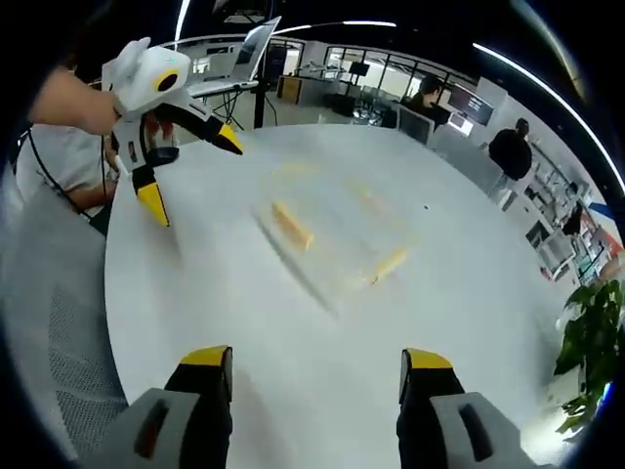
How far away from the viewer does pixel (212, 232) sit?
25.6 cm.
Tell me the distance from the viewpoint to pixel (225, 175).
34.5 cm.
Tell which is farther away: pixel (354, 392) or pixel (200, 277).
Pixel (200, 277).
